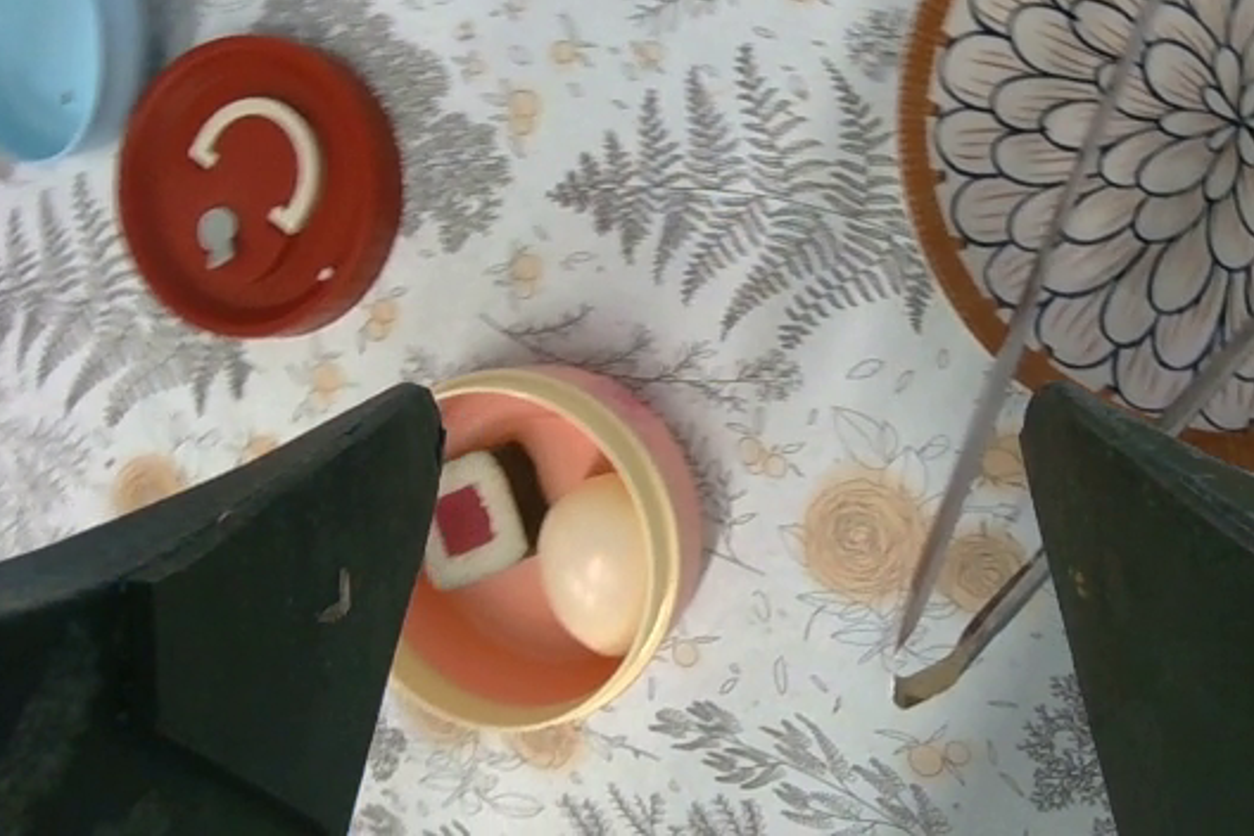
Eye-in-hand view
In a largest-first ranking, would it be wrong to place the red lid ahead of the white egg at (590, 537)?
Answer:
no
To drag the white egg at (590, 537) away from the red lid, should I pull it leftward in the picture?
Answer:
no
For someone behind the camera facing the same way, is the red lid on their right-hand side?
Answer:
no
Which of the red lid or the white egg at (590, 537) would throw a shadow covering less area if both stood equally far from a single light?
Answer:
the white egg
